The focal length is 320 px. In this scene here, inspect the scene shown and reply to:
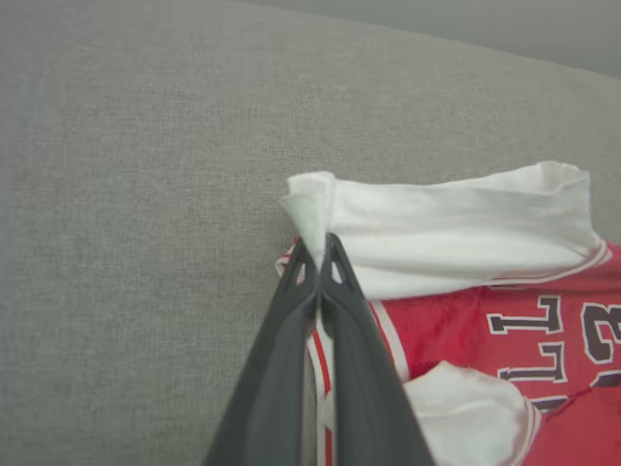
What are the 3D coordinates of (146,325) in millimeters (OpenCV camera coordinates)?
(-87, 49, 166)

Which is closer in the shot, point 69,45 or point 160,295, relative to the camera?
point 160,295

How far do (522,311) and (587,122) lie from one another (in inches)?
10.88

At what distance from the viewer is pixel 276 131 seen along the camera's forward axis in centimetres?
23.2

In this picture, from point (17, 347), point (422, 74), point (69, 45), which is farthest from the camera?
point (422, 74)

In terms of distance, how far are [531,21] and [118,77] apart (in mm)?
695

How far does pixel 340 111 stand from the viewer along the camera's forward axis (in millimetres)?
255

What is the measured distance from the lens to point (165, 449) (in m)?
0.150

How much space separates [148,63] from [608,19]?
80.1 centimetres

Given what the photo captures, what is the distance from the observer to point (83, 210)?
0.181 meters

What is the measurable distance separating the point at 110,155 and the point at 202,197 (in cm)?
6.7

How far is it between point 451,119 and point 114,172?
0.274 meters

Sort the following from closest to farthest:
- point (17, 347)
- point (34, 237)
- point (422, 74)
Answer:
point (17, 347) → point (34, 237) → point (422, 74)

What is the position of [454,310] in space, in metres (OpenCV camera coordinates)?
(0.092, 0.049, 0.202)

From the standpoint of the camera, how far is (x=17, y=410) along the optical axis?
0.140 m

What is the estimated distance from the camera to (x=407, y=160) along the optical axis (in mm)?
248

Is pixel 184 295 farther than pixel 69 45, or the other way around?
pixel 69 45

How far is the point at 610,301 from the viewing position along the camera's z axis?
9.33 inches

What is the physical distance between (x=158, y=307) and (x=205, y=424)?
0.064 m

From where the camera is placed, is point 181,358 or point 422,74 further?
point 422,74

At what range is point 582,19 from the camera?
0.551 meters

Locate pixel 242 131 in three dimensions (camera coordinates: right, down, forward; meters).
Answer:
(-0.049, -0.075, 0.226)

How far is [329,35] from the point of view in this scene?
0.307 metres
